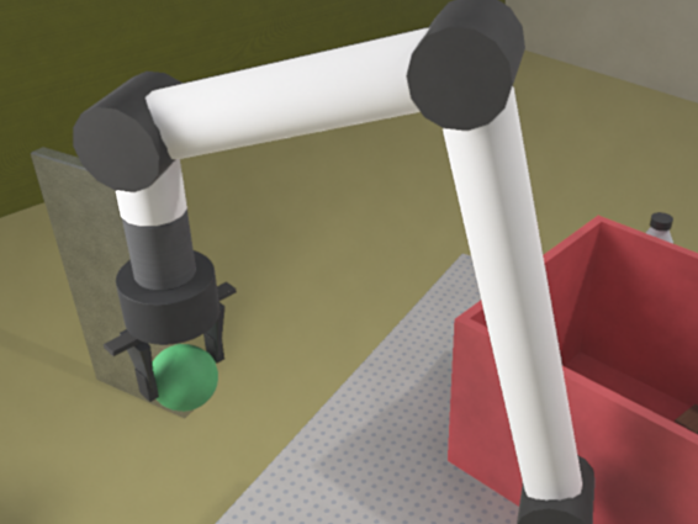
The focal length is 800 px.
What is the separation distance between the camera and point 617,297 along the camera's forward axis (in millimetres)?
1048

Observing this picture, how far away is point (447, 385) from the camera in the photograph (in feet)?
3.586

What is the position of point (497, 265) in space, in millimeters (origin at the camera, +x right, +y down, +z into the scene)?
(110, 3, 589)

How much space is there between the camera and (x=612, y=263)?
1032mm

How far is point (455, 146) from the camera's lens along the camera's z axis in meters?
0.553

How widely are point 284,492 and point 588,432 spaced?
0.372 m

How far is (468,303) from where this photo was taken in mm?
1249

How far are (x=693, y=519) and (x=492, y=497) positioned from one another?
0.833ft

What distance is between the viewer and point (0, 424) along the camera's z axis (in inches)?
88.38

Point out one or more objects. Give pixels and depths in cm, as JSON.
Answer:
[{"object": "ball", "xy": [185, 377], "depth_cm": 75.9}]

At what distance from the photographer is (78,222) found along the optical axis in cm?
202.6

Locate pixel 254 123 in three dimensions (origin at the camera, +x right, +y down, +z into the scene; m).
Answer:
(-0.066, -0.097, 0.578)

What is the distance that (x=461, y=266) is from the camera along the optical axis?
1.337m
